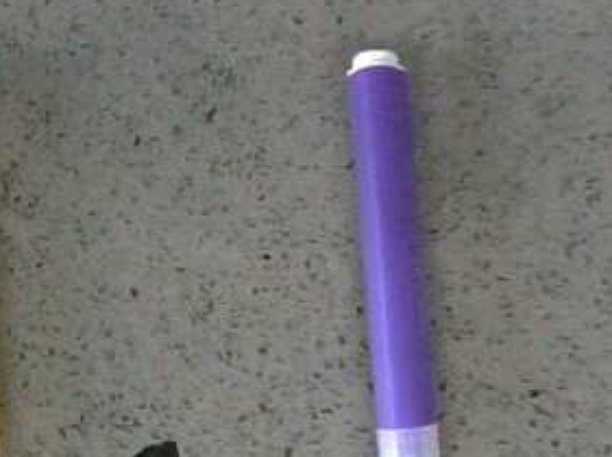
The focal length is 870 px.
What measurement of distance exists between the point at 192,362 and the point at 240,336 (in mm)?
14

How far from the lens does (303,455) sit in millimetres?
225

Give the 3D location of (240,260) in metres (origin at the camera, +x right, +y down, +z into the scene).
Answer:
(-0.017, 0.009, 0.236)

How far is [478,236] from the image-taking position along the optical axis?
229 millimetres

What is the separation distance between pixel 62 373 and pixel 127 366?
0.02 metres

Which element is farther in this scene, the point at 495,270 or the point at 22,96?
the point at 22,96

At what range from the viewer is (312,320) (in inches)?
9.08

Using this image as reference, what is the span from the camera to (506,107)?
23.4cm

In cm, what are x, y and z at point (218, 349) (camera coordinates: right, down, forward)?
(-2.2, 3.2, 23.2)

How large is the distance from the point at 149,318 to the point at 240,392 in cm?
3.1

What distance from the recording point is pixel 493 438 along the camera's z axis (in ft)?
0.72

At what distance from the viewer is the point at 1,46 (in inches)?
10.00

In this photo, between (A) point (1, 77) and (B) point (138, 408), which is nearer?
(B) point (138, 408)

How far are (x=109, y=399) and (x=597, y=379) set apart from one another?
0.13 meters

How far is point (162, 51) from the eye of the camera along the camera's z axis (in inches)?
9.77

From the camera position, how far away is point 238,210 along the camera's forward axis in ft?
0.78

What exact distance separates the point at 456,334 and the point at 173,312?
7.5 cm

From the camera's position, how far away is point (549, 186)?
22.8 centimetres

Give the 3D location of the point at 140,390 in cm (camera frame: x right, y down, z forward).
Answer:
(-4.2, 4.2, 23.3)
